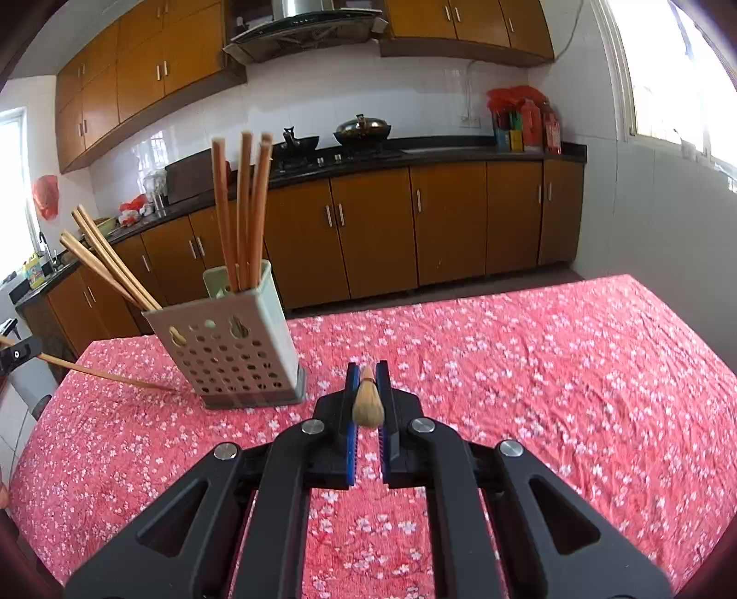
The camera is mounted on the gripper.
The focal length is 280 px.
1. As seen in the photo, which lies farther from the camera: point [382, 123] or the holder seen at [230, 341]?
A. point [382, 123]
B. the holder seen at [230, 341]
A
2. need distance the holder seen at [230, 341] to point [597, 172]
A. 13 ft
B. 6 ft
B
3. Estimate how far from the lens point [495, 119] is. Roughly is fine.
5 ft.
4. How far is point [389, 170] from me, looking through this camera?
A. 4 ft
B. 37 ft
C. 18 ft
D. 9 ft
A
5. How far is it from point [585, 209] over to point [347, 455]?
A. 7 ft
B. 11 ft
A
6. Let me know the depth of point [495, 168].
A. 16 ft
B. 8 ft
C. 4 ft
C
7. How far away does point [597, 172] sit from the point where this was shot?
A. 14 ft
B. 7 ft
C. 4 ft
C
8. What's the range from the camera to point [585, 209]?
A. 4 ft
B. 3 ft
A
